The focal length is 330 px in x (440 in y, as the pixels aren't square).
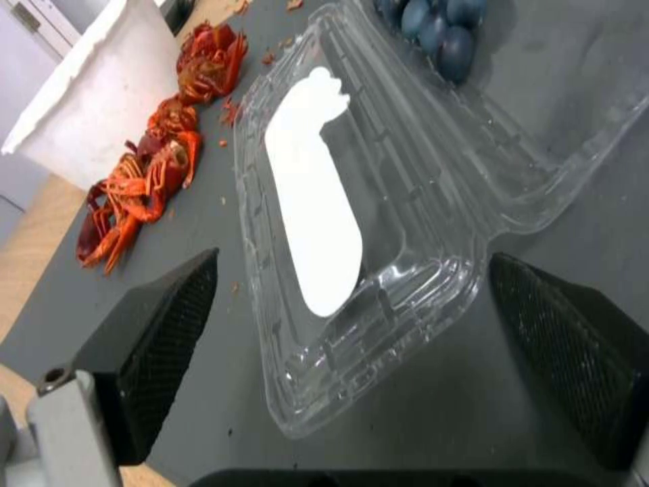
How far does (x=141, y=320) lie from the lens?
0.265ft

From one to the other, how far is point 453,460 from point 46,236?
603mm

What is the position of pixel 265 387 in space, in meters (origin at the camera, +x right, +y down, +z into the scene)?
(-0.028, 0.050, 0.157)

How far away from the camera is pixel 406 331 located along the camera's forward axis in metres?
0.132

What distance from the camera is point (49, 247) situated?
0.460m

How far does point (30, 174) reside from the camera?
0.913 metres

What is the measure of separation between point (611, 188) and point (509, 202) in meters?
0.031

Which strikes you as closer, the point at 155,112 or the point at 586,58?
the point at 586,58

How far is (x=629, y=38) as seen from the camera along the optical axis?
133 millimetres

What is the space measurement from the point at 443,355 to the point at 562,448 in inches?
1.53

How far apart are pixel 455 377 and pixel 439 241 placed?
4.2 cm

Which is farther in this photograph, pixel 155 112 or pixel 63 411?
pixel 155 112

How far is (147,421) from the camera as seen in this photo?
76 mm

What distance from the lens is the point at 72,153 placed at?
1.184 feet

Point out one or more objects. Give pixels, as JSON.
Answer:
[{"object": "white oblong sticker", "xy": [318, 210]}]

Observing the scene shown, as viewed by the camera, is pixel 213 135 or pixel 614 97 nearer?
pixel 614 97

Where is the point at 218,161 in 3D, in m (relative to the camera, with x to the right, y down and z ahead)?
(-0.091, -0.055, 0.284)

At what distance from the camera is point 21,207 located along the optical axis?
3.170 ft
